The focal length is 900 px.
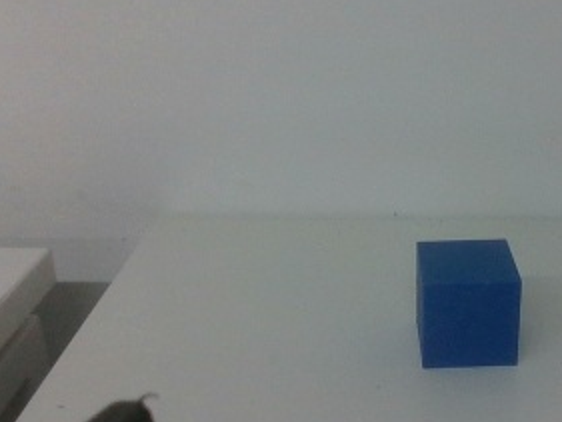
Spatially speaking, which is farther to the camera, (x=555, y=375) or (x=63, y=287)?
(x=63, y=287)

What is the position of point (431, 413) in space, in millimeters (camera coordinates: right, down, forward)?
(71, 97, 428)

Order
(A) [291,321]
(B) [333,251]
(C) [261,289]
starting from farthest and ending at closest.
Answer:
(B) [333,251]
(C) [261,289]
(A) [291,321]

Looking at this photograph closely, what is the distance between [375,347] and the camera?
18.95 inches

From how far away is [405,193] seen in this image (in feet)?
2.050

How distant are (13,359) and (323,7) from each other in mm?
285

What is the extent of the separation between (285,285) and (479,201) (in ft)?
0.521

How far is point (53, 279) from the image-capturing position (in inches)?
24.39

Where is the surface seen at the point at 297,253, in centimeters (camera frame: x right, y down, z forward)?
(1.0, 2.7, 59.0)

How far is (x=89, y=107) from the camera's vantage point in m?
0.633

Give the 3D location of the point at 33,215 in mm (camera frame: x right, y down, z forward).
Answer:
(-173, 3, 675)

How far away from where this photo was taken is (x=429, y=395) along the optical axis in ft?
1.442

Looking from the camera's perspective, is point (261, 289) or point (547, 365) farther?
point (261, 289)

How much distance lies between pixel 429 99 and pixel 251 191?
0.462ft

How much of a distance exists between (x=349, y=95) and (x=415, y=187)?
0.260 feet

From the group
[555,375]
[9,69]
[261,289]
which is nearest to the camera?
[555,375]

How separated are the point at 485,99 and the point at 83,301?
1.033 feet

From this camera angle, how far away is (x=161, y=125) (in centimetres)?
63.1

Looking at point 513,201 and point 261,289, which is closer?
point 261,289

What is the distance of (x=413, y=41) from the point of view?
58.0 centimetres

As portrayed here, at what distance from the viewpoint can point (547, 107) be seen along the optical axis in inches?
22.99

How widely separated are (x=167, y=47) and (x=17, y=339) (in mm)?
205

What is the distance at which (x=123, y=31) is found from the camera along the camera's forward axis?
60.7 cm
